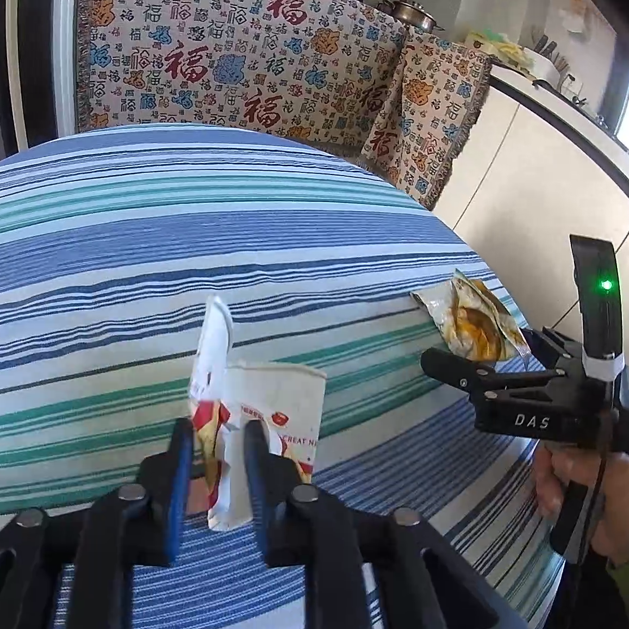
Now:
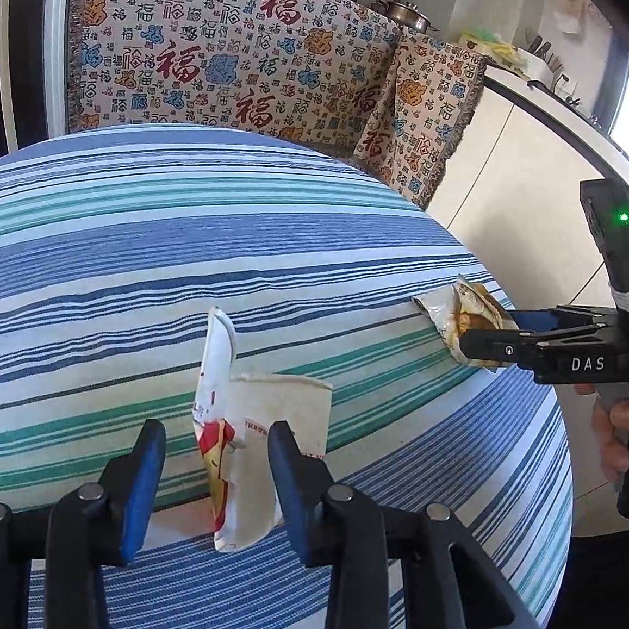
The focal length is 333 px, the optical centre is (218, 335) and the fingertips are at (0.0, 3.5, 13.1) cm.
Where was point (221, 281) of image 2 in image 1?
[222, 274]
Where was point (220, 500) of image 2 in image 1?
[213, 479]
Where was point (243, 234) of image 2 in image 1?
[245, 230]
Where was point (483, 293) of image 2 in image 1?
[480, 289]
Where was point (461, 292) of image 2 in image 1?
[458, 287]
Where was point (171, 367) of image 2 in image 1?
[172, 354]
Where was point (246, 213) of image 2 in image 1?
[249, 210]
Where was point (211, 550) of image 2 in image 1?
[204, 528]
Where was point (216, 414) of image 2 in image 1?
[211, 398]
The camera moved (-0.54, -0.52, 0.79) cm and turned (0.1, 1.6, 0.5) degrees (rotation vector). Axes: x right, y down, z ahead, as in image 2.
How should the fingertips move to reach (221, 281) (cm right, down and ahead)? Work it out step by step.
Match in image 1: (222, 274)
Lens distortion: small
Without the rotation = (222, 274) rotated by (-0.1, -1.6, -0.5) degrees = (212, 275)
Disparity in x = 212 - 221 = -9 px, too small to triangulate
Estimated depth ≈ 19.6 cm
Right of the camera = (x - centre x) × depth / focal length = (221 - 218) × 19.6 / 333 = 0.2 cm
Down from the camera = (y - centre y) × depth / focal length = (281 - 335) × 19.6 / 333 = -3.2 cm
Offset = (right, down, depth) - fingertips = (0.2, -3.2, 19.6) - (0.0, 3.5, 13.1) = (0.2, -6.7, 6.5) cm
Is that point where the fingertips would close? no
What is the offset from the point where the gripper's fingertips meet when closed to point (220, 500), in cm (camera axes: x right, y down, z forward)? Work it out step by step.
Match in image 1: (213, 479)
Lens distortion: too large to triangulate
Estimated depth ≈ 11.4 cm
Right of the camera ≈ 0.1 cm
Down from the camera ≈ 6.2 cm
Offset = (right, down, depth) - fingertips = (0.1, 6.2, 11.4) - (0.0, 3.5, 13.1) = (0.1, 2.7, -1.7) cm
Is that point where the fingertips would close? no
